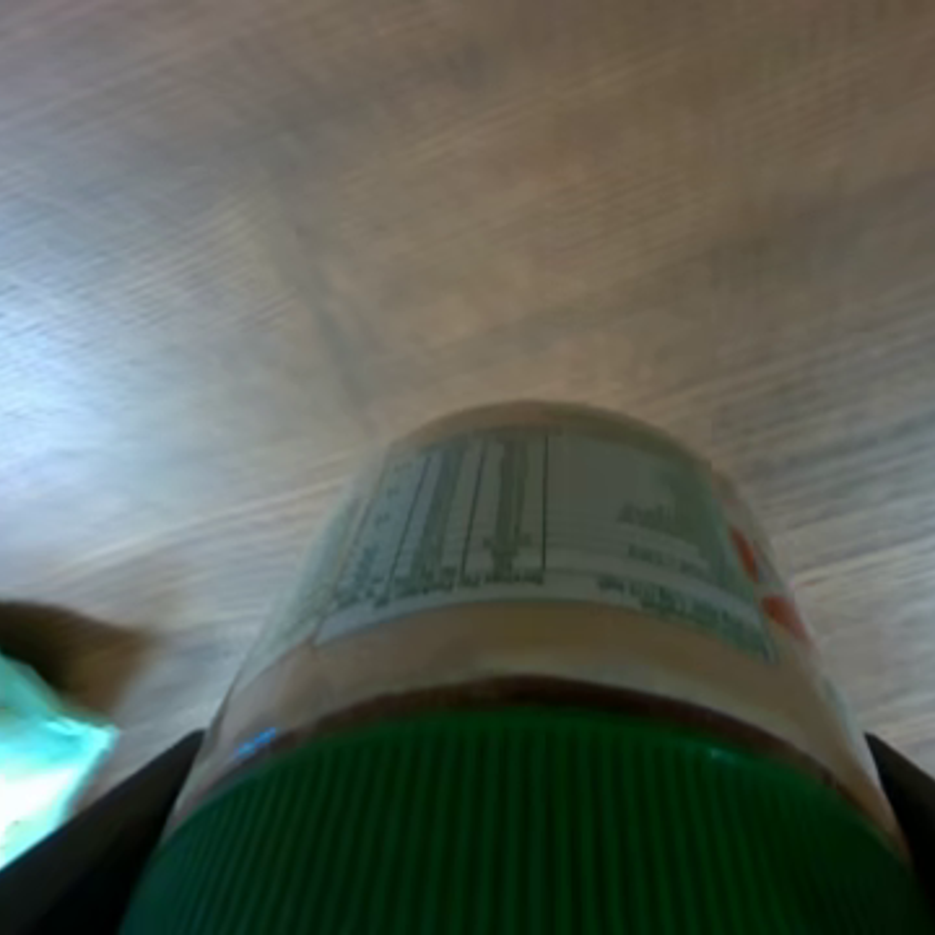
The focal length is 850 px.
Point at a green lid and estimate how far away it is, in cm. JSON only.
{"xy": [520, 819], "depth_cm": 5.3}
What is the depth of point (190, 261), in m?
0.18
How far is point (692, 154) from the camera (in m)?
0.18
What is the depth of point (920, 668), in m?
0.22
